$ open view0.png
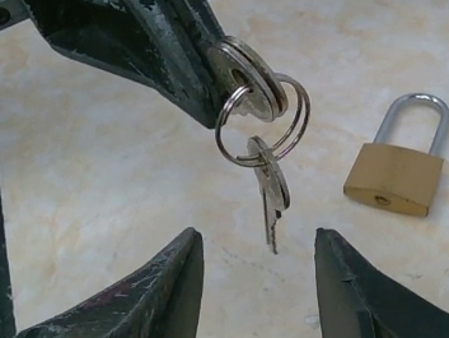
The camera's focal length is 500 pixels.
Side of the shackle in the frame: right.
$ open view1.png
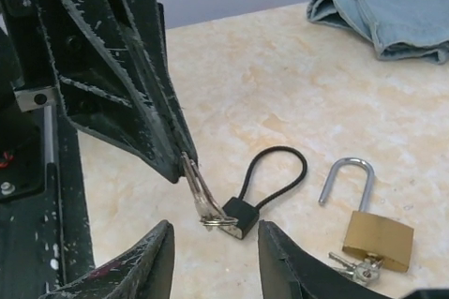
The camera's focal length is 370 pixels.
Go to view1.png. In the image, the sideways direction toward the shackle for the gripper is right.
